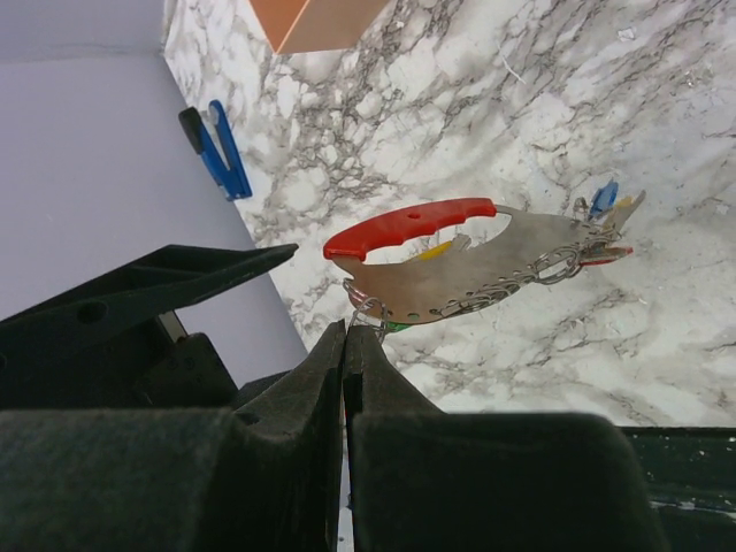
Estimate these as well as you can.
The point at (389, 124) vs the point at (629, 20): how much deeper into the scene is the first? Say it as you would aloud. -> Seventeen centimetres
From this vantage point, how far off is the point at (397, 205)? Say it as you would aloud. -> Forty-eight centimetres
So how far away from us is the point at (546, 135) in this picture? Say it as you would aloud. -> Thirty-four centimetres
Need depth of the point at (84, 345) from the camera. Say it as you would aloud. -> Sixteen centimetres
